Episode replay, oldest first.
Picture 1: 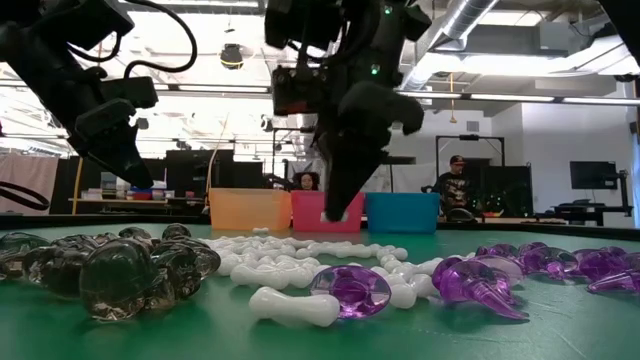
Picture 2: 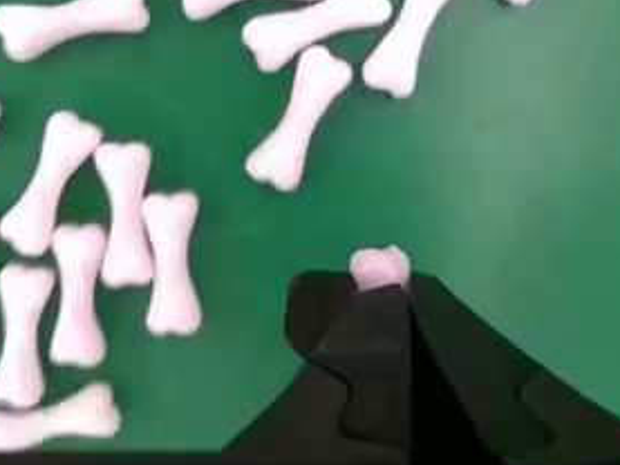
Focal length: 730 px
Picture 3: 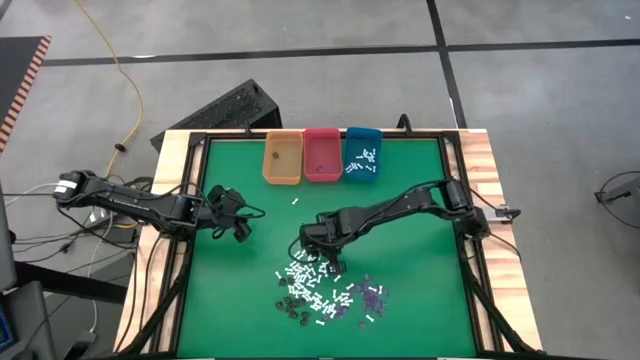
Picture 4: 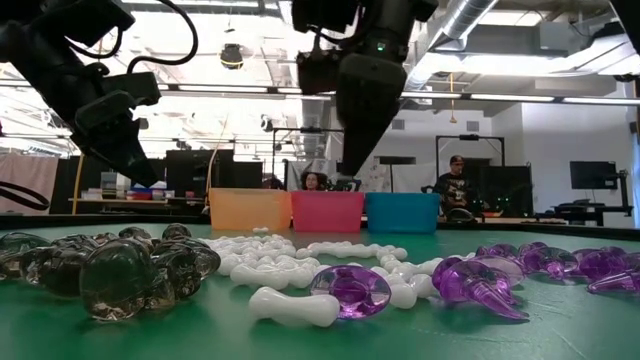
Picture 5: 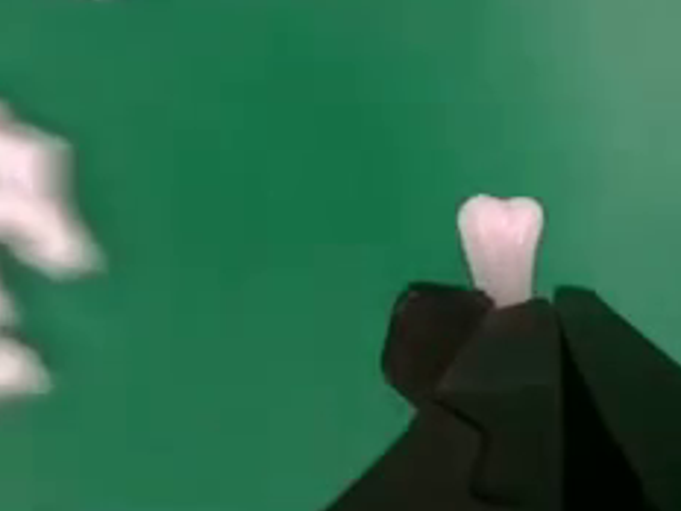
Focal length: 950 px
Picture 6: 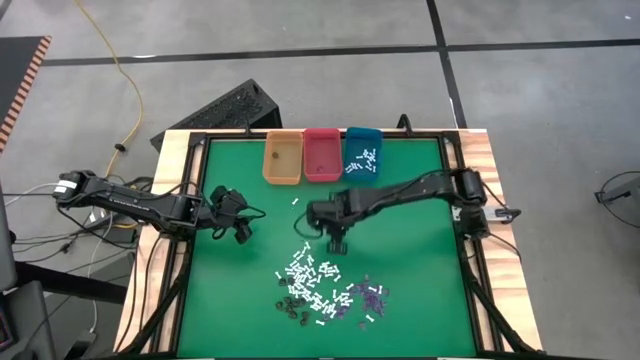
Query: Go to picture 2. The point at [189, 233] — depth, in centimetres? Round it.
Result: roughly 13 centimetres
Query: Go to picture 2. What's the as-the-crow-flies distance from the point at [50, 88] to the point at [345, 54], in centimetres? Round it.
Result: roughly 5 centimetres
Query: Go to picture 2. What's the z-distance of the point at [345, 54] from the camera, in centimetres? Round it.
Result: roughly 13 centimetres
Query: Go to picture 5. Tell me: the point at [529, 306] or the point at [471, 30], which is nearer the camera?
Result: the point at [529, 306]
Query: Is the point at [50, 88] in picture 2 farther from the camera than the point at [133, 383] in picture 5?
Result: no
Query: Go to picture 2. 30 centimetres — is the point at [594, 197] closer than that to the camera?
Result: yes
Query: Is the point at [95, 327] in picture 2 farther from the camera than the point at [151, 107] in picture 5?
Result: no
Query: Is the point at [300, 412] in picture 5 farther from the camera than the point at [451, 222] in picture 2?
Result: yes
